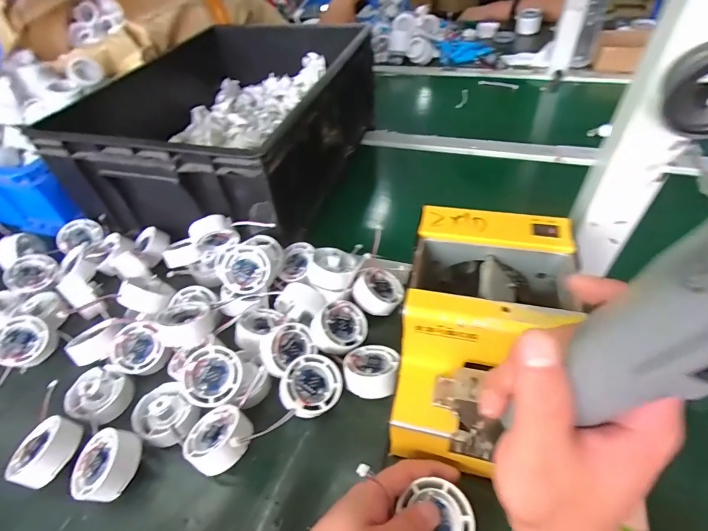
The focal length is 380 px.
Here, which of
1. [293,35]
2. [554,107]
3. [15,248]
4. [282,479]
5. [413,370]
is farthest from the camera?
[554,107]

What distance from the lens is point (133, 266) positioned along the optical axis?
482mm

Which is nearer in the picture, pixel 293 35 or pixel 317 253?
pixel 317 253

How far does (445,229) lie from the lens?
1.077 feet

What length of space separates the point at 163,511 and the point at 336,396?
17.7 cm

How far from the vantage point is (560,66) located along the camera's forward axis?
0.849 metres

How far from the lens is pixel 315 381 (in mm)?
362

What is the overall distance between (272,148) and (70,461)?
0.353m

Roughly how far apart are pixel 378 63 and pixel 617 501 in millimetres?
1065

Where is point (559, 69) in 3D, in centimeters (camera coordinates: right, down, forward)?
(45.9, -43.8, 85.3)

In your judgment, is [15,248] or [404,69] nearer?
[15,248]

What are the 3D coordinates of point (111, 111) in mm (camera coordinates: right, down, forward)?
(-409, -260, 643)

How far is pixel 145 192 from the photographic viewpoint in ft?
1.735

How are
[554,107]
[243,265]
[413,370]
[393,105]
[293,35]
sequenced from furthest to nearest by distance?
[393,105] > [554,107] > [293,35] > [243,265] > [413,370]

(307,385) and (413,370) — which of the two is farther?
(307,385)

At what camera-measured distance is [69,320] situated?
0.478m

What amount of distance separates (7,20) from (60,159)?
46.9 centimetres

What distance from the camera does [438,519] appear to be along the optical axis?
0.271 m

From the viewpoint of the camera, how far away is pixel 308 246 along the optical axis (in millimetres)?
485

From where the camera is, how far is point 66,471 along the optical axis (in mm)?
340

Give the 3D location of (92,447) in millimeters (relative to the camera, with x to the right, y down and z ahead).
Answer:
(-236, 165, 345)

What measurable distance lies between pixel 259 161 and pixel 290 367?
219mm

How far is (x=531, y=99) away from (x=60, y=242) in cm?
101.6
